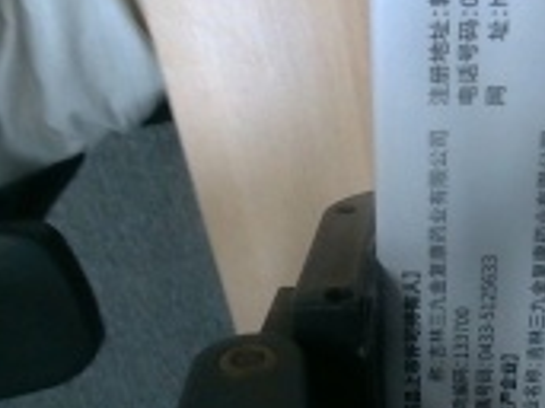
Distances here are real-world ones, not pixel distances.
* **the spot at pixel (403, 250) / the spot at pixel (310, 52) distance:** 22.7 centimeters
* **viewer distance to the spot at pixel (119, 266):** 106.5 centimeters
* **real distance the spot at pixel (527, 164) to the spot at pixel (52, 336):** 32.4 centimeters
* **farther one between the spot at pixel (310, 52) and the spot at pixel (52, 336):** the spot at pixel (52, 336)
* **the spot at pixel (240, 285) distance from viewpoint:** 34.7 centimeters
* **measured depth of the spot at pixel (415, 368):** 8.5 centimeters
